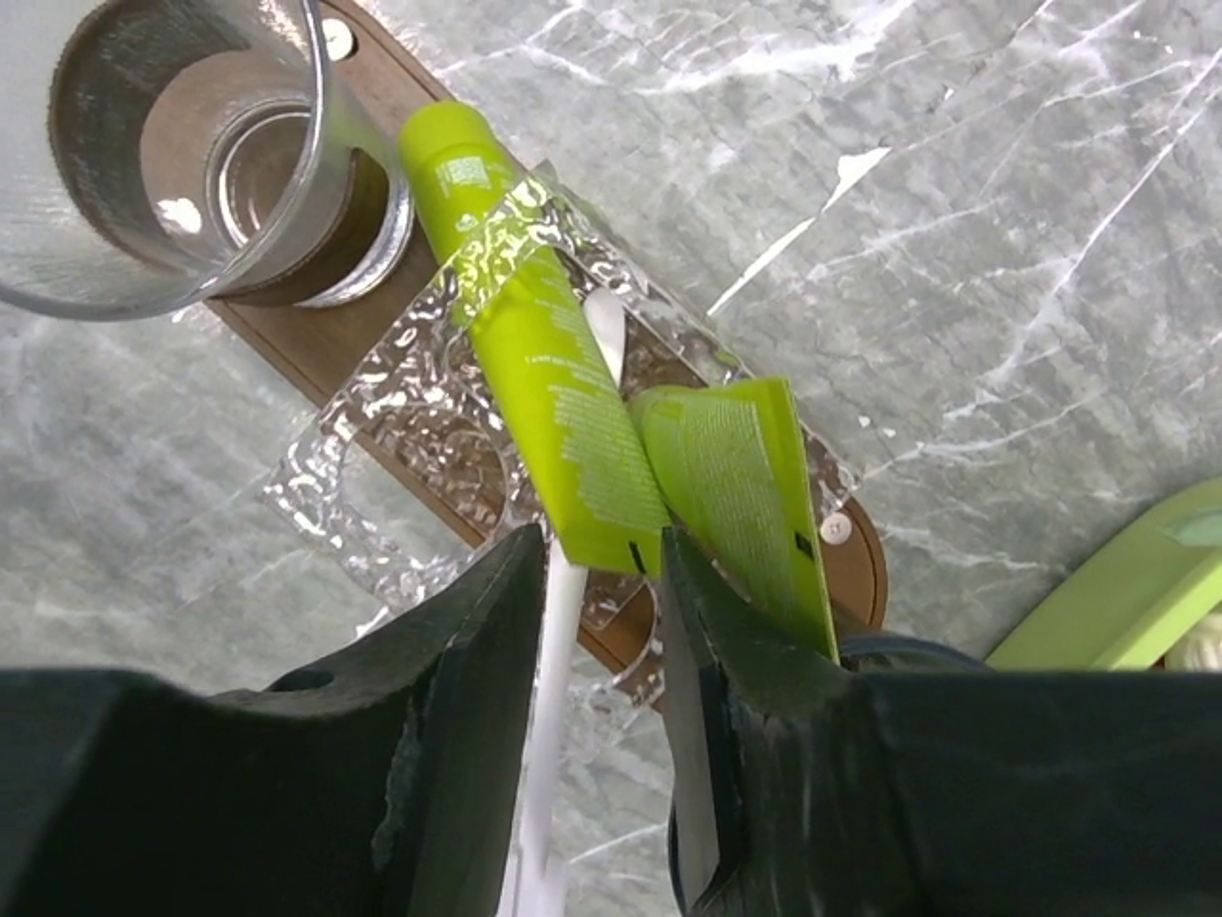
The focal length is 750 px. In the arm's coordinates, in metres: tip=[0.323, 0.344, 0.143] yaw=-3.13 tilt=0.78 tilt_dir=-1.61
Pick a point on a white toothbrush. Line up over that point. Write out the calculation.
White toothbrush: pixel (608, 325)
Going straight down, the gripper lands at: (597, 547)
Offset right in the image ~ 0.003 m
Offset up in the image ~ 0.045 m
Image right, in the arm's axes = (cos(yaw), sin(yaw)) = (cos(-3.13), sin(-3.13)) = (-1.000, -0.012)
Image up, in the arm's axes = (-sin(yaw), cos(yaw)) = (0.012, -1.000)
Move = offset right * image right + offset up * image up = 0.003 * (-1.000, -0.012) + 0.045 * (0.012, -1.000) = (-0.002, -0.045) m
Target = tip + move = (0.323, 0.344) + (-0.002, -0.045) = (0.321, 0.299) m
Distance to move = sqrt((-0.002)**2 + (-0.045)**2) = 0.045 m
Lined up to begin with (within 0.02 m)? 0.045 >= 0.02, so no
